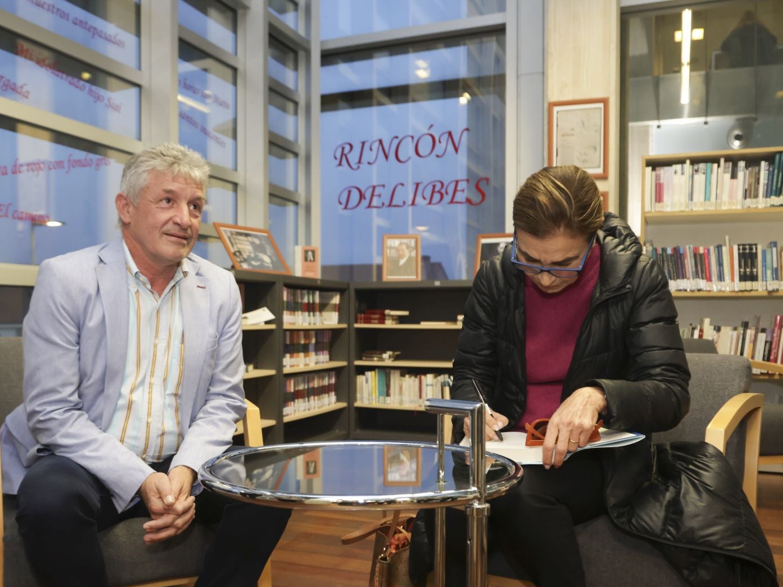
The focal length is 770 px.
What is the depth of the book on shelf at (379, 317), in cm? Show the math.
Opposite edges: (356, 316), (407, 316)
Physical span ≈ 35.5 cm
Apparent span = 407 − 356 = 51 px
Depth = focal length × physical span ÷ apparent span = 770 × 35.5 ÷ 51 = 536.0 cm
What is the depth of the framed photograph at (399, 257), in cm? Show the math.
Opposite edges: (401, 234), (401, 281)
Physical span ≈ 31.7 cm
Apparent span = 281 − 234 = 47 px
Depth = focal length × physical span ÷ apparent span = 770 × 31.7 ÷ 47 = 519.3 cm
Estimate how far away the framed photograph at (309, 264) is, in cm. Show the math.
Opposite edges: (307, 245), (307, 277)
Physical span ≈ 20.3 cm
Apparent span = 277 − 245 = 32 px
Depth = focal length × physical span ÷ apparent span = 770 × 20.3 ÷ 32 = 488.5 cm
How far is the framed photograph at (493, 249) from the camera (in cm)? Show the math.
Opposite edges: (473, 268), (512, 233)
Physical span ≈ 34.6 cm
Apparent span = √((512 − 473)² + (268 − 233)²) = 52 px
Depth = focal length × physical span ÷ apparent span = 770 × 34.6 ÷ 52 = 512.3 cm
